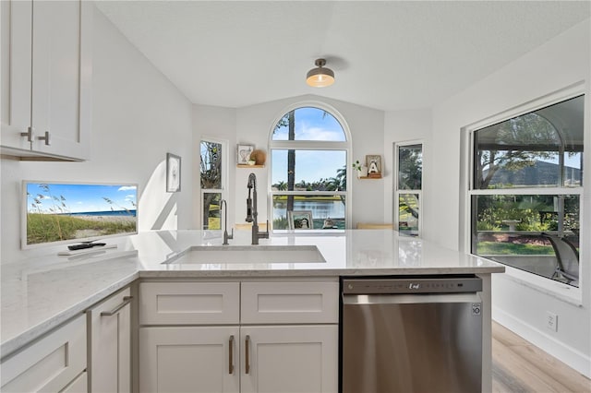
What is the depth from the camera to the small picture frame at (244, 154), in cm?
428.1
